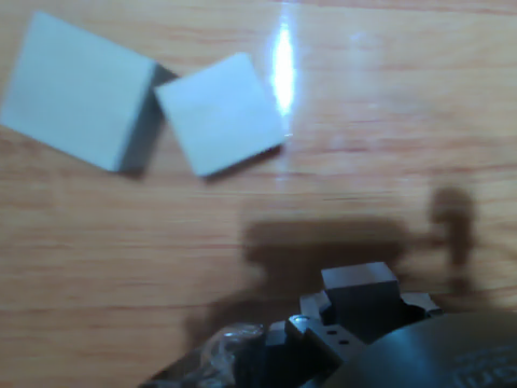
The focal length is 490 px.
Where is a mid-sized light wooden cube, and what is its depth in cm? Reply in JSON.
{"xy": [79, 104], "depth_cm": 23.5}
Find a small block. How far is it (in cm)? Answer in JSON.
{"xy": [220, 109], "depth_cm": 24.6}
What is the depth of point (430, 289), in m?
0.303
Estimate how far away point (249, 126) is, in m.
0.247
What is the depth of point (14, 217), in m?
0.300
